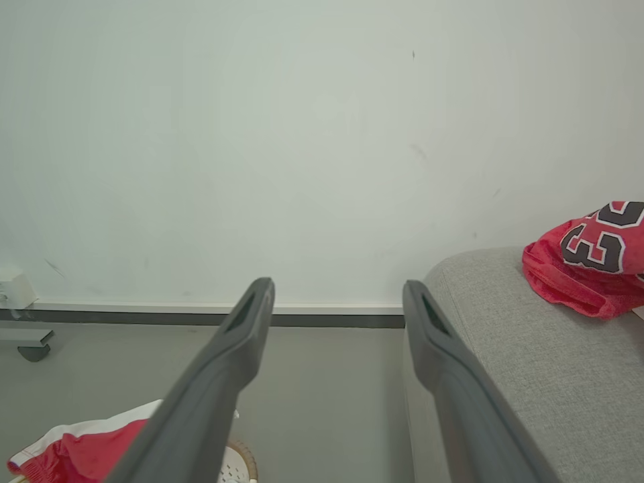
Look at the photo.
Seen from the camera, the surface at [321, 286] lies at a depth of 79.5cm.
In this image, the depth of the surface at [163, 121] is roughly 67.4cm.
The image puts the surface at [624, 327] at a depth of 25.5cm.
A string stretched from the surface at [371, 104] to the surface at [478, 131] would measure 20.6cm.
